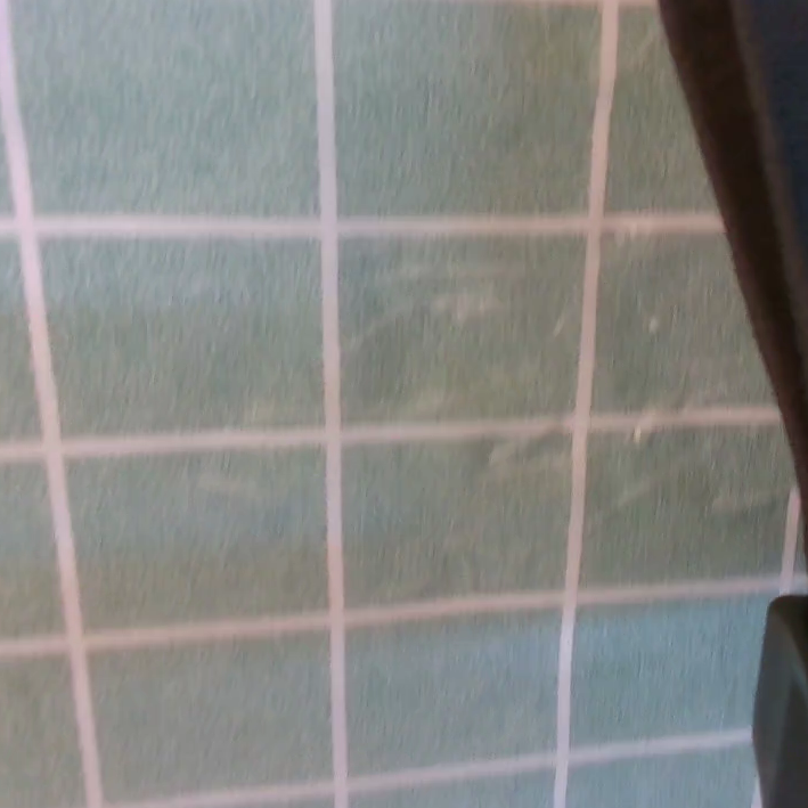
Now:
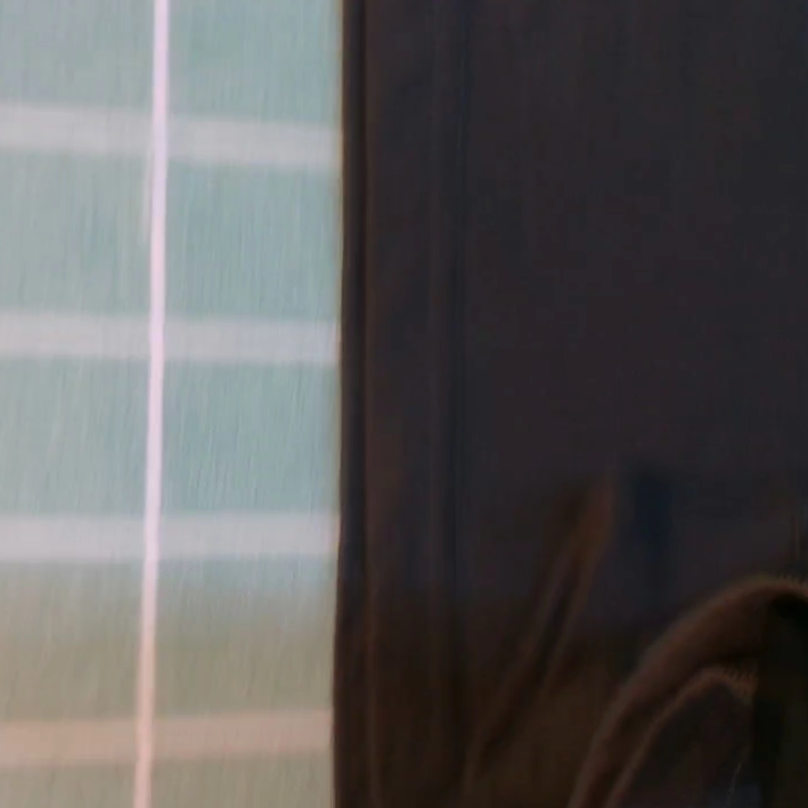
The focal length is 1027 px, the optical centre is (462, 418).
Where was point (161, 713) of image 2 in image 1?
out of view
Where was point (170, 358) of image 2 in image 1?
out of view
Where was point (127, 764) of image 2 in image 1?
out of view
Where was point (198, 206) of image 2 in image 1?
out of view
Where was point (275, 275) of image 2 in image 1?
out of view
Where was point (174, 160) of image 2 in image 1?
out of view
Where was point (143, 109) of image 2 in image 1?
out of view
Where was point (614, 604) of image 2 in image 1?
out of view
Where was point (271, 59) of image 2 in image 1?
out of view
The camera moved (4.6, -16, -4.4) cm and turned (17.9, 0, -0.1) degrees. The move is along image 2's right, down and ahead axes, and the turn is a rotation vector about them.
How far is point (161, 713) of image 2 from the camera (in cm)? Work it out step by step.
Same point in image 1: out of view, so can't triangulate
Depth by eye ≈ 21.8 cm
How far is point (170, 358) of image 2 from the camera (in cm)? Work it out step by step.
Same point in image 1: out of view, so can't triangulate
Depth by eye ≈ 21.7 cm
